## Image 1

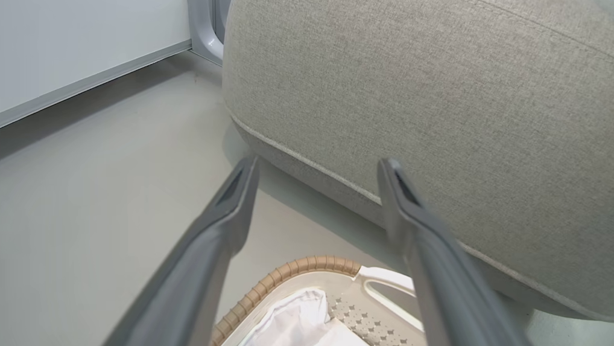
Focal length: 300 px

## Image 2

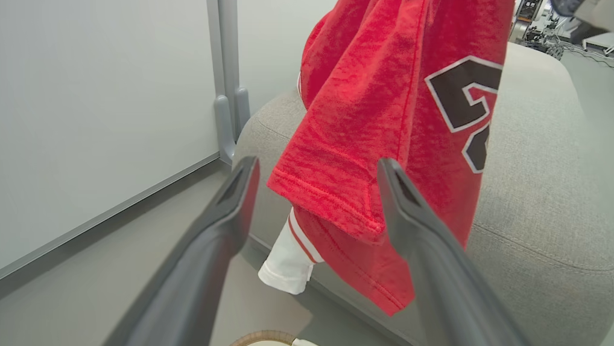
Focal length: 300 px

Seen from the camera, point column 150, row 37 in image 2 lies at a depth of 52.4 cm.
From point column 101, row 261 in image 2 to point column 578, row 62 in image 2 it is 422.6 cm.
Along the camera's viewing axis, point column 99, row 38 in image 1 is 41.8 cm out.
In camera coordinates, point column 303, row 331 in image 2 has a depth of 53.8 cm.
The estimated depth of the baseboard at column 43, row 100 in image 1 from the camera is 39.9 cm.
